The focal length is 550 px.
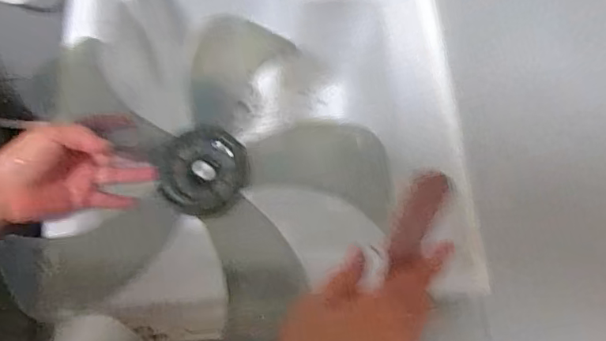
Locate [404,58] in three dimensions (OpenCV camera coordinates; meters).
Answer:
(0.143, -0.159, 0.776)

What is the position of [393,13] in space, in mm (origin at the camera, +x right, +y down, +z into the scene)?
(117, -205, 716)

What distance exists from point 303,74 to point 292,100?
5.4 centimetres

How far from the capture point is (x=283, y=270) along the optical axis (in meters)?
0.509

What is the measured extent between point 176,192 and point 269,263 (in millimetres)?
112

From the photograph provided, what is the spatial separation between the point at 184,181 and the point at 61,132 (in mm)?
121

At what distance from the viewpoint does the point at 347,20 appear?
0.727 meters

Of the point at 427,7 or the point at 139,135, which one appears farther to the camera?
the point at 427,7

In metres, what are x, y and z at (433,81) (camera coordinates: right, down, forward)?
(0.189, -0.129, 0.801)

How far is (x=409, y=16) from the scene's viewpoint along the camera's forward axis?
72.1 cm

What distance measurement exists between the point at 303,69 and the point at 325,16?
0.105m

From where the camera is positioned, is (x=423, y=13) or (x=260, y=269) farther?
(x=423, y=13)

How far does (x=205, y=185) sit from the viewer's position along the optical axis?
0.528 metres

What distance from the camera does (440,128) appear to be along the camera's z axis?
33.28 inches

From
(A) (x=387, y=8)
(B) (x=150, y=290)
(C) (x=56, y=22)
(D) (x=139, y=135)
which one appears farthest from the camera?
(C) (x=56, y=22)

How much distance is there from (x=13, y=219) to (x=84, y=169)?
8.2 cm

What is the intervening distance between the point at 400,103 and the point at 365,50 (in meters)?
0.112

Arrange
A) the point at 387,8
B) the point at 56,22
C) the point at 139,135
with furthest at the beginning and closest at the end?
the point at 56,22, the point at 387,8, the point at 139,135

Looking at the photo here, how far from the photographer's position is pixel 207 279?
50.1 centimetres

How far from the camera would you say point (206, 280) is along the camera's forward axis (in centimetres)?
50.1

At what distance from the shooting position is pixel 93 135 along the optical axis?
0.499 m

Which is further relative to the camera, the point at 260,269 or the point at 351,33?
the point at 351,33

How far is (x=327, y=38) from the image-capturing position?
2.483 feet
